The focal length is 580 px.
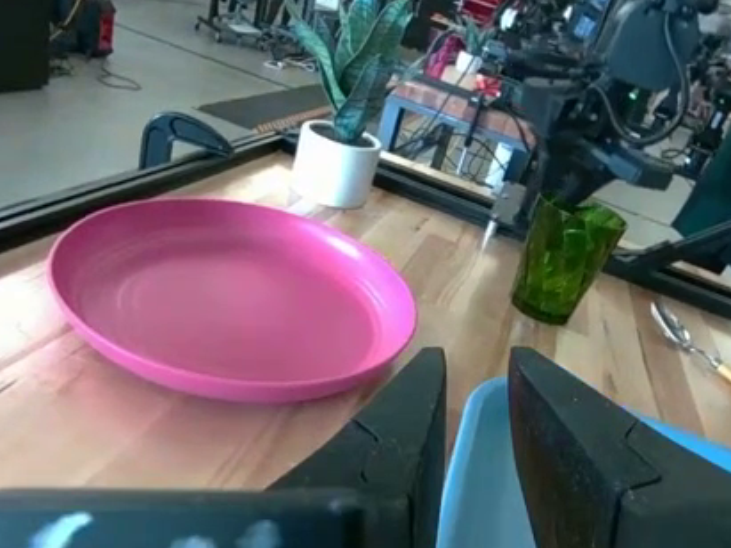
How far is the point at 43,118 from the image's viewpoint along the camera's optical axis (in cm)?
303.7

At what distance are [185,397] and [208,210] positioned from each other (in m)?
0.210

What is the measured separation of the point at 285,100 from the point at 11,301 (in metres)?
4.143

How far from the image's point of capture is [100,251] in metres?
0.435

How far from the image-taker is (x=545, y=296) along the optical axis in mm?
542

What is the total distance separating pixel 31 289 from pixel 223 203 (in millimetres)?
167

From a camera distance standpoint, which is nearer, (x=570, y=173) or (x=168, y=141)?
(x=570, y=173)

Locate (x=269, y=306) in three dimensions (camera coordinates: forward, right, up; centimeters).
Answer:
(45.0, -7.1, -2.5)

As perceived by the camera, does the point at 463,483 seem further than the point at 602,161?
No

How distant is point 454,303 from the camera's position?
545 millimetres

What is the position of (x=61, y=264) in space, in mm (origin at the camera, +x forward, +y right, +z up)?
(391, -193, 6)

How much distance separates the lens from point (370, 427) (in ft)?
0.239

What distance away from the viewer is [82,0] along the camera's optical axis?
3771 mm

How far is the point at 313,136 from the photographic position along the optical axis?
2.161 feet

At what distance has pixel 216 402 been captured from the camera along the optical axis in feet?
1.167

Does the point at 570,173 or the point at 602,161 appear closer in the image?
the point at 602,161

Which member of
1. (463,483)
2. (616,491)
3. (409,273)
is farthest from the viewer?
(409,273)

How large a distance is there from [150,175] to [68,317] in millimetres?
283

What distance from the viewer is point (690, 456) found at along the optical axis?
62 mm

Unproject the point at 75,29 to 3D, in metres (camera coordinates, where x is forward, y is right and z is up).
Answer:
(3.826, -1.807, 1.539)

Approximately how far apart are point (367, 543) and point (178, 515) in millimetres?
12

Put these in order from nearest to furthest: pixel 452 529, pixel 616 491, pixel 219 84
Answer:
pixel 616 491, pixel 452 529, pixel 219 84

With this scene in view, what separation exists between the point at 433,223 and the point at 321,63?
23.0 centimetres
